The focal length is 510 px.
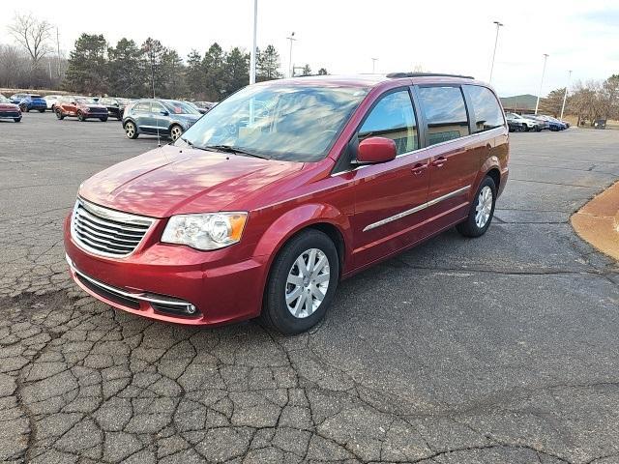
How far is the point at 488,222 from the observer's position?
6.46m

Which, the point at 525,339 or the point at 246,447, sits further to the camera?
the point at 525,339

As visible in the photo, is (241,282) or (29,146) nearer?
(241,282)

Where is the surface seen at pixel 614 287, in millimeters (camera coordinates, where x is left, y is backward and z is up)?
(-2905, -4836, -529)

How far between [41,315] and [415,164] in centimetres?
327

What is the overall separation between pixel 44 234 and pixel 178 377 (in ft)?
11.9

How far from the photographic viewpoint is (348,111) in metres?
4.08

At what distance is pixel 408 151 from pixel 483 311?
1.52 meters

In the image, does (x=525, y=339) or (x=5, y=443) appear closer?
(x=5, y=443)

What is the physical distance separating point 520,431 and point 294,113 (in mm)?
2908

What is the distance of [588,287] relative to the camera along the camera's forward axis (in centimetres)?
480

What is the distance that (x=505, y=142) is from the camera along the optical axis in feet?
21.3

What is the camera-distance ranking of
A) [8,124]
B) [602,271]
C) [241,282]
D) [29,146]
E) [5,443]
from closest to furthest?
[5,443] → [241,282] → [602,271] → [29,146] → [8,124]

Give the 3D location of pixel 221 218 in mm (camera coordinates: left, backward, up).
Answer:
(535, -3107, 80)

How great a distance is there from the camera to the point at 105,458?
2.38m

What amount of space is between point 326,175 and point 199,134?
1.62m

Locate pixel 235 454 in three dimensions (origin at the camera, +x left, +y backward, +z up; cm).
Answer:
(36, -244, -107)

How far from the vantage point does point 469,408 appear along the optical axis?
2879mm

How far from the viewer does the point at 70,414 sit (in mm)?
2686

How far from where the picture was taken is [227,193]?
3.26 m

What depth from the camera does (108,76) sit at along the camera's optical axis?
76.5m

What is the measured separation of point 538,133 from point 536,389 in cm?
4304

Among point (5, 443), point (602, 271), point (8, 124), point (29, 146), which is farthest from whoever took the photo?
point (8, 124)
